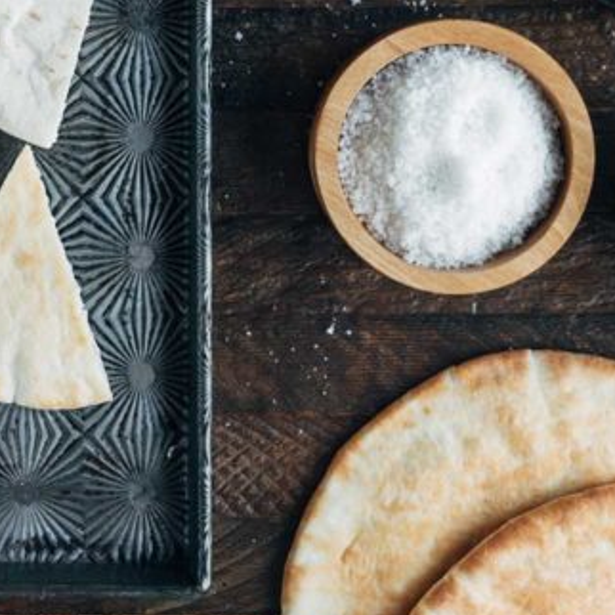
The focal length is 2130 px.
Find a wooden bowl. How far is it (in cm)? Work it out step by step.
Pixel: (533, 239)
Edge pixels: (316, 113), (589, 195)
Apparent span = sqrt((589 - 316)^2 + (195 - 113)^2) = 285 px
Actual span: about 9.4 cm
Depth = focal length * actual span / apparent span = 2130 * 9.4 / 285 = 70.3 cm
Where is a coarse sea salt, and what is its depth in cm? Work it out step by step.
Pixel: (451, 155)
Edge pixels: (354, 211), (547, 100)
Apparent span = sqrt((547 - 354)^2 + (211 - 100)^2) = 223 px
Actual span: about 7.3 cm
Depth = focal length * actual span / apparent span = 2130 * 7.3 / 223 = 69.7 cm
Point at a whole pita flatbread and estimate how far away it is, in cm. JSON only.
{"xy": [457, 505], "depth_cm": 72.4}
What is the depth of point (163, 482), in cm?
70.8
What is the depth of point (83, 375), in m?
0.69
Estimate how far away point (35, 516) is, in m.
0.71
